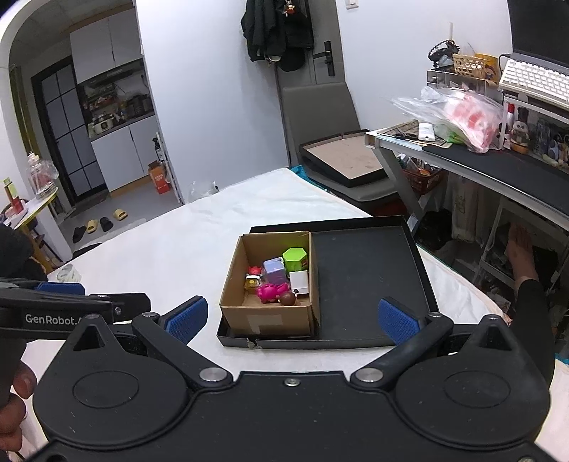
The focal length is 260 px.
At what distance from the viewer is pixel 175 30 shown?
1248 millimetres

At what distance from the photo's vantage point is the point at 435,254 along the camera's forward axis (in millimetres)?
937

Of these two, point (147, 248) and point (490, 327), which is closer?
point (490, 327)

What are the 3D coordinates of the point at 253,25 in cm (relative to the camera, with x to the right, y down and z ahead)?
(-24.8, -131.4, 127.6)

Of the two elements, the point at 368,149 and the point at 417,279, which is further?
the point at 368,149

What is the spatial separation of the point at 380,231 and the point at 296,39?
1.309 meters

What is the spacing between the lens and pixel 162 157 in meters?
1.907

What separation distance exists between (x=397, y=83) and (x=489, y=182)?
784 mm

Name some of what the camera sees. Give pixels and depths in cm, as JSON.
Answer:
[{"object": "cardboard box", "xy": [270, 316], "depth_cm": 42.3}, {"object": "black box lid", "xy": [345, 164], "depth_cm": 106.2}, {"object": "lilac cube", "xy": [275, 270], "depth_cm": 54.2}, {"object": "magenta toy", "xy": [270, 292], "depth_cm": 52.1}, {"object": "flat black tray", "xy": [366, 270], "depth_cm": 58.3}, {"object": "white cube", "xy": [299, 281], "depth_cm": 53.5}]

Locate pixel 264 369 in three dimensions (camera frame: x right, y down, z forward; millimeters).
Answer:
(-48, 236, 420)

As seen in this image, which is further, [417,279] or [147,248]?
[147,248]

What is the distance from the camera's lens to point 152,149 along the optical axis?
2561 mm

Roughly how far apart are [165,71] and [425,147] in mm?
1678

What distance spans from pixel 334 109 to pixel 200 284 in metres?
1.050

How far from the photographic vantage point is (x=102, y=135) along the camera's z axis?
2185 millimetres

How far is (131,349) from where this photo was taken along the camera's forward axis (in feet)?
0.240

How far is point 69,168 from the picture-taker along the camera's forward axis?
2463mm

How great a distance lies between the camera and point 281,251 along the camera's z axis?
0.594 metres
